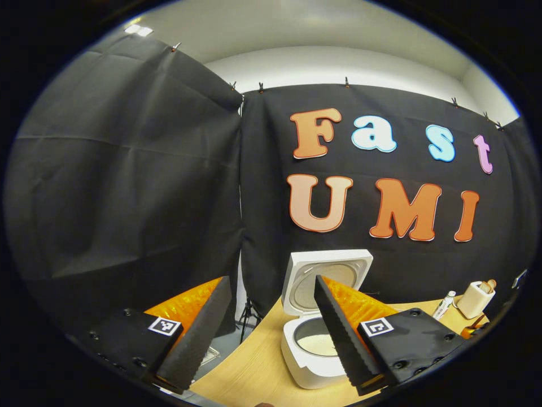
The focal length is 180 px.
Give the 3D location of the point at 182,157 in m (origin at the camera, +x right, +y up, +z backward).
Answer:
(-0.357, 0.206, -0.641)

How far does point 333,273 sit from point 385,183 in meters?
0.553

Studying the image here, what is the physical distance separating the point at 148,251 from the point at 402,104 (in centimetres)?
135.7

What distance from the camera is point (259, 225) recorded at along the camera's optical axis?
1035 millimetres

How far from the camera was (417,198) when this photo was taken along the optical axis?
628 mm

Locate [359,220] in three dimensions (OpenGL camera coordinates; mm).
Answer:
(408, -90, -756)

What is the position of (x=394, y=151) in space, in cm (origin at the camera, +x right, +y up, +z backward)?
(58.2, 27.8, -67.3)

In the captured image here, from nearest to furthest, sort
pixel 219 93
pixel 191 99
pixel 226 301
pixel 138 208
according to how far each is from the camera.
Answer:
pixel 226 301 < pixel 138 208 < pixel 191 99 < pixel 219 93

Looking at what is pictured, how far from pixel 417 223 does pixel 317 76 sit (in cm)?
110.8

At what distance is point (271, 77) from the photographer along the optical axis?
96.6 cm

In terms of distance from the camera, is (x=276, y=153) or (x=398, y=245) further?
(x=276, y=153)

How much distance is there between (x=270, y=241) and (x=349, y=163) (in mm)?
643

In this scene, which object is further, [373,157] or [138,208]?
[373,157]

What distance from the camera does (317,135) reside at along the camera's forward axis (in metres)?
0.842

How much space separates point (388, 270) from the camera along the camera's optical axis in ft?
2.229

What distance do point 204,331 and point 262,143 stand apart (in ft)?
3.503

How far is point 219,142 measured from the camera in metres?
0.863

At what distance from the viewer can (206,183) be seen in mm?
781

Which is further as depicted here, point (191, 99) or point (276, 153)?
point (276, 153)

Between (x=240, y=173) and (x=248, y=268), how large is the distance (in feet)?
2.184

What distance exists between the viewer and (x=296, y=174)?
91.3 cm

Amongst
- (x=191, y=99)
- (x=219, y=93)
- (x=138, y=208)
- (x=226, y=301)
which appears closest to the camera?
(x=226, y=301)

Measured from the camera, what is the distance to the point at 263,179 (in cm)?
102.3
